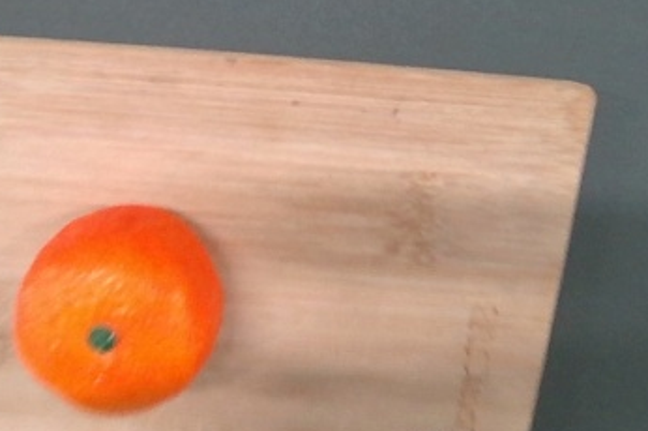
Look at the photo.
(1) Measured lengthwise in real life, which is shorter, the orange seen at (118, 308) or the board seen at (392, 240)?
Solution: the orange
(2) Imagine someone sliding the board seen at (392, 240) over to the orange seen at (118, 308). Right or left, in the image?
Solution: left
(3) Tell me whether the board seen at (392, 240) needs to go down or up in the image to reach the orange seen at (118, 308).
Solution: down
